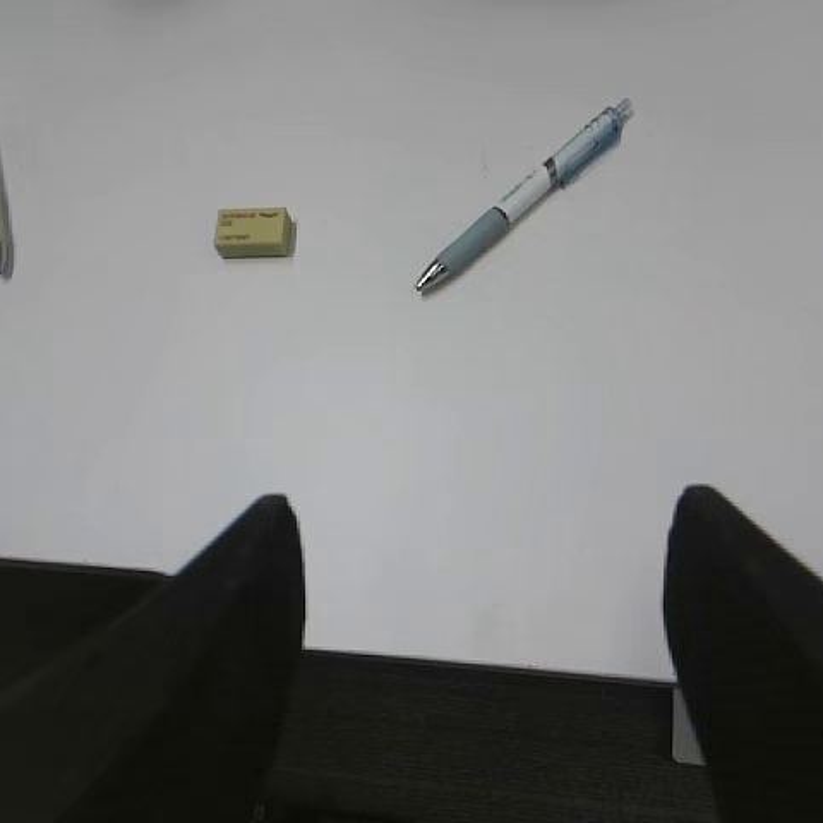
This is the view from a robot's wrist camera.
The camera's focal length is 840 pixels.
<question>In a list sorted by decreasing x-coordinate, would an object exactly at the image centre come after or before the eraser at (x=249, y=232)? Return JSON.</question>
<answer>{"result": "before"}</answer>
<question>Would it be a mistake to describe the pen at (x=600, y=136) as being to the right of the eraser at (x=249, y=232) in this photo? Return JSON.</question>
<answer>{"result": "no"}</answer>
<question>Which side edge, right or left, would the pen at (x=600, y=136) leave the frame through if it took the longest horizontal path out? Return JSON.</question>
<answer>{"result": "left"}</answer>
